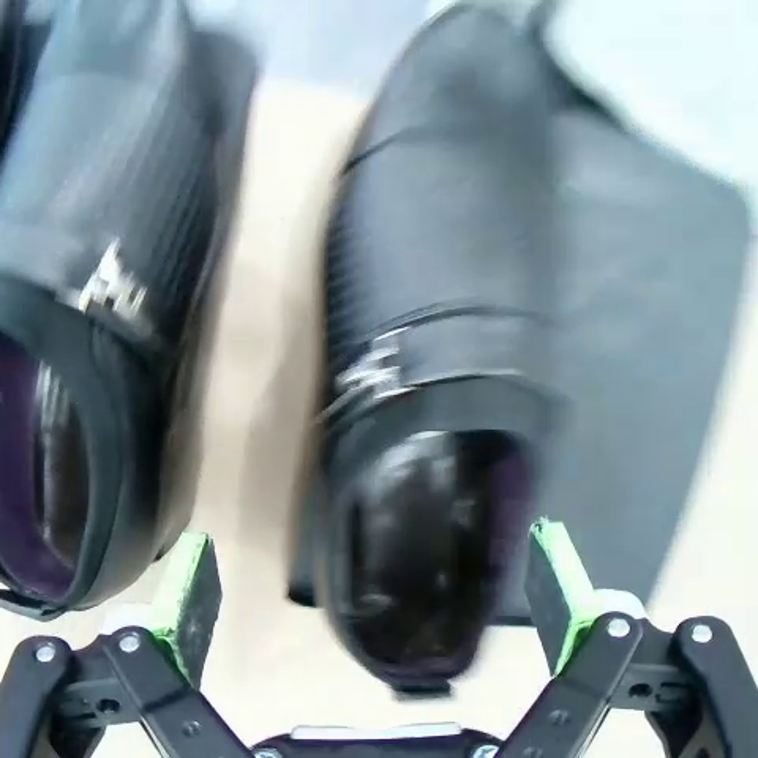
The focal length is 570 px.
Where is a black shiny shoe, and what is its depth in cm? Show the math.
Pixel: (442, 253)
Edges: (327, 345), (550, 353)
Span in the image = √((550 - 327)² + (353 - 345)²) = 223 px
True span ≈ 7.8 cm
Depth = focal length × true span / span in the image = 570 × 7.8 / 223 = 19.9 cm
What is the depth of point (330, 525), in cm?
18.5
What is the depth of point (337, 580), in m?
0.19
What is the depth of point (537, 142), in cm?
21.0
